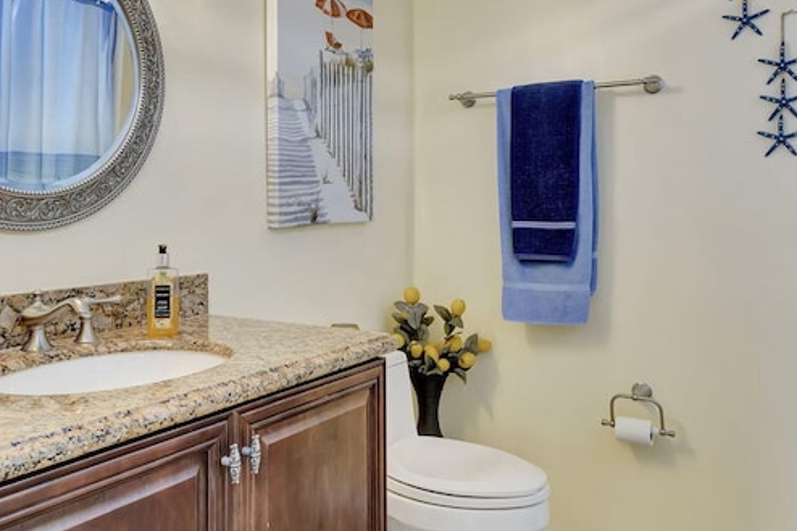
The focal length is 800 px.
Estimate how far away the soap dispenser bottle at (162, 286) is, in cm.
178.9
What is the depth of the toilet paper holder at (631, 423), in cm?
253.5
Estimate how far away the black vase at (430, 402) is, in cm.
285.5
